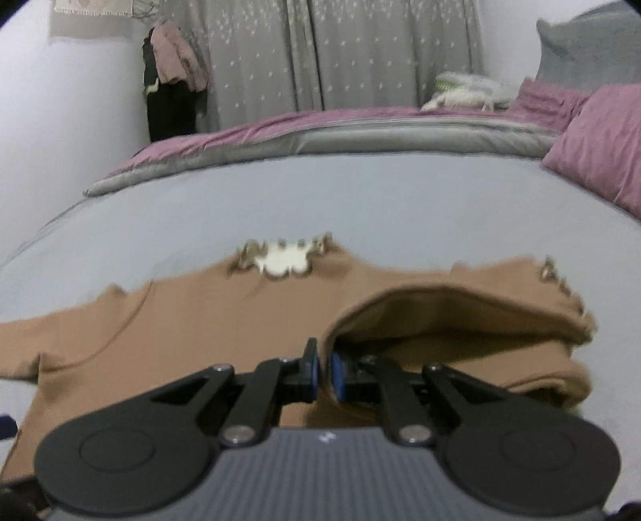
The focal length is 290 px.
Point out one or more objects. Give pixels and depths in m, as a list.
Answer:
- sleeve [461, 305]: 0.118 m

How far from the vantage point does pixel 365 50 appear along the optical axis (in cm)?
169.5

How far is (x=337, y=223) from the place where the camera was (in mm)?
359

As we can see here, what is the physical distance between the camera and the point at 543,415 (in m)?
0.051

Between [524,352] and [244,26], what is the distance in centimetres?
259.8

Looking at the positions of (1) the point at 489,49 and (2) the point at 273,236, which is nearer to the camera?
(2) the point at 273,236

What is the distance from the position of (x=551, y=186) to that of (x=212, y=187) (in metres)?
0.733

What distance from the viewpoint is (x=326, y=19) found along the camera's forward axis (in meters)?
1.588

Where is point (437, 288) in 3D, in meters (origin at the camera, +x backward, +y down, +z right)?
(-0.113, 0.006, 0.045)

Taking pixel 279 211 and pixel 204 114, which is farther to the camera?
pixel 204 114

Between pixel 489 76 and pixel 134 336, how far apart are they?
8.229 ft

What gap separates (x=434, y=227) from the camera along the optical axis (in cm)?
32.6

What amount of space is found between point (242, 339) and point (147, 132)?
2605 mm

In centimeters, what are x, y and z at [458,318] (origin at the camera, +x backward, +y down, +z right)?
(-12.4, 2.0, 6.0)

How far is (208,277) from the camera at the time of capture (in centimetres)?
26.4

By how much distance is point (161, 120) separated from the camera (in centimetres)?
187.4

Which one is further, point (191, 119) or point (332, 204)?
point (191, 119)

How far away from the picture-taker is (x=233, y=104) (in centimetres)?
200.8
